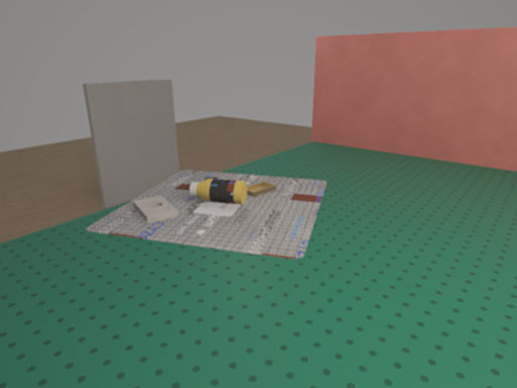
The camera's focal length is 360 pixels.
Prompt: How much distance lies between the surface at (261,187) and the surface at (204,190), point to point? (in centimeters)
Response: Approx. 15.2 cm

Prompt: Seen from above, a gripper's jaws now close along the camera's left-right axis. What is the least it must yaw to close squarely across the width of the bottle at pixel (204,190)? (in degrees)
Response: Approx. 78°

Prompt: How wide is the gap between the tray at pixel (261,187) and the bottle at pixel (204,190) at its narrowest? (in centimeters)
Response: Approx. 2.1 cm

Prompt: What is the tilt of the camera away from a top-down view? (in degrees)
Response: Approx. 70°

